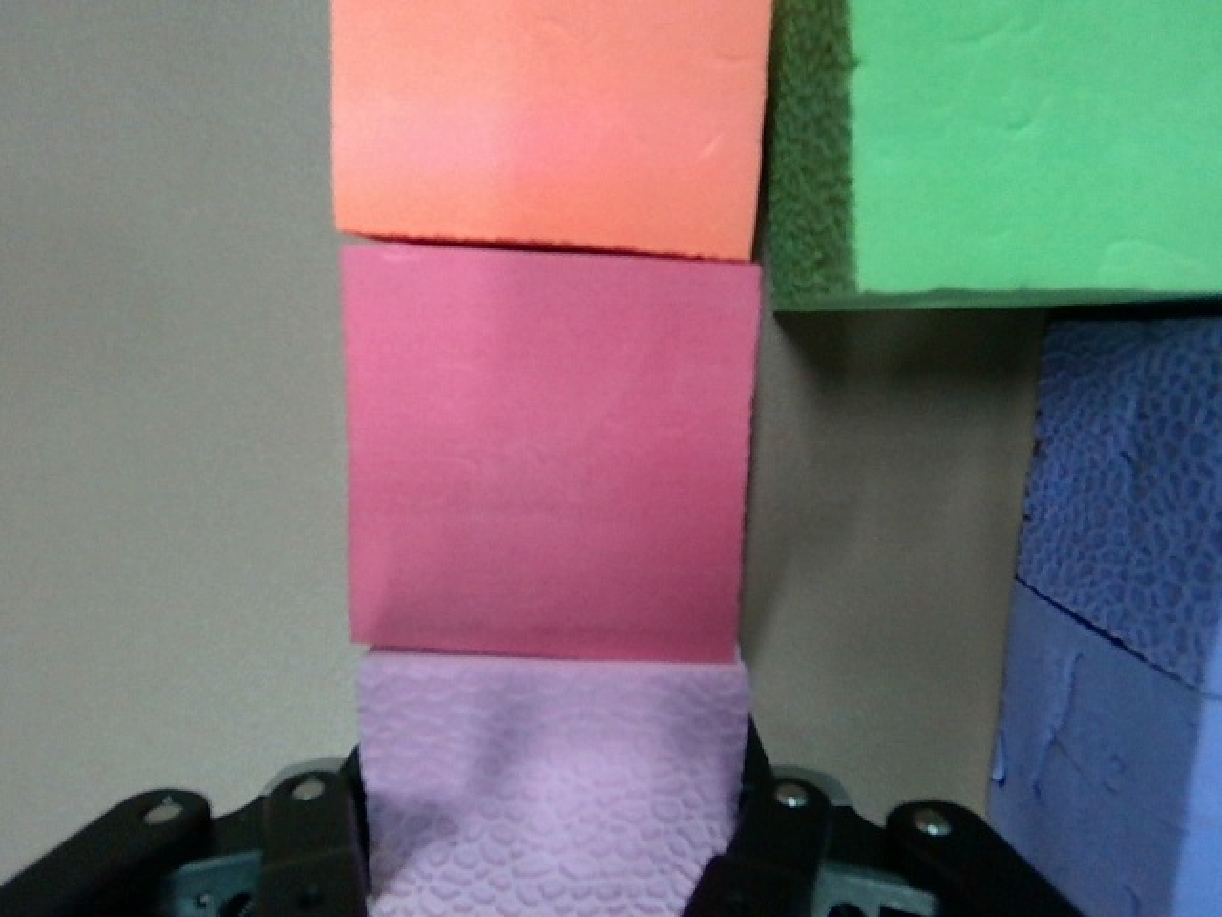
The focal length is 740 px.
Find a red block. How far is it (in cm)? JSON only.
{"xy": [545, 451], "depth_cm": 10.8}
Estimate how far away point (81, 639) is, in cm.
17.5
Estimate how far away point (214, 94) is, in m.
0.15
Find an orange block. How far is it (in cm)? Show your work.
Location: (554, 115)
Edge pixels: (333, 129), (762, 129)
Span in pixels = 762 - 333 = 429 px
Physical span ≈ 5.9 cm
Distance from the camera = focal length · physical span / span in pixels = 740 · 5.9 / 429 = 10.2 cm
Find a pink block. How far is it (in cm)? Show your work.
Location: (554, 784)
Edge pixels: (365, 784), (737, 784)
Span in pixels = 737 - 365 = 372 px
Physical span ≈ 5.9 cm
Distance from the camera = focal length · physical span / span in pixels = 740 · 5.9 / 372 = 11.7 cm
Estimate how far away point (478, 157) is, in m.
0.10
